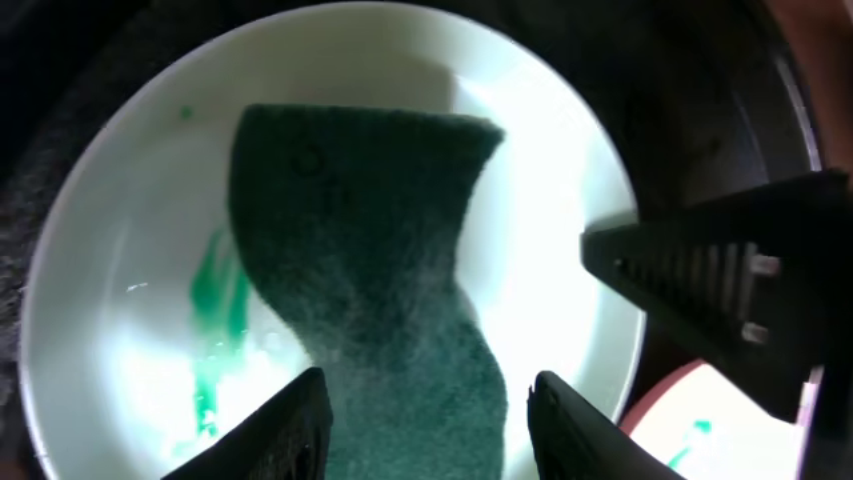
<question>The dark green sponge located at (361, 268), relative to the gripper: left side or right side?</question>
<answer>left</answer>
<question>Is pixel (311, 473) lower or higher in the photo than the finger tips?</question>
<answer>lower</answer>
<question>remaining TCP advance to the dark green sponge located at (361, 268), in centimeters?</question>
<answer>5.6</answer>
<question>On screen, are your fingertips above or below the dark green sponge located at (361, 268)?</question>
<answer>below</answer>
